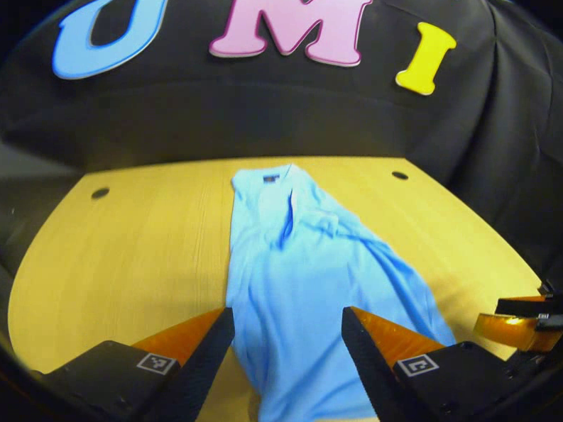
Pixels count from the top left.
| the light blue short-sleeved polo shirt located at (299, 269) distance to camera | 314 mm |
| the black cloth booth wall located at (277, 120) depth | 527 mm |
| estimated depth of the yellow wood-grain desk located at (135, 247) | 321 mm |
| far object point (230, 197) vs point (240, 252) | Point (230, 197) |
| true distance the yellow wood-grain desk located at (135, 247) to the light blue short-sleeved polo shirt located at (299, 269) | 268 mm |
| camera-to-point (476, 306) distance | 235 mm |
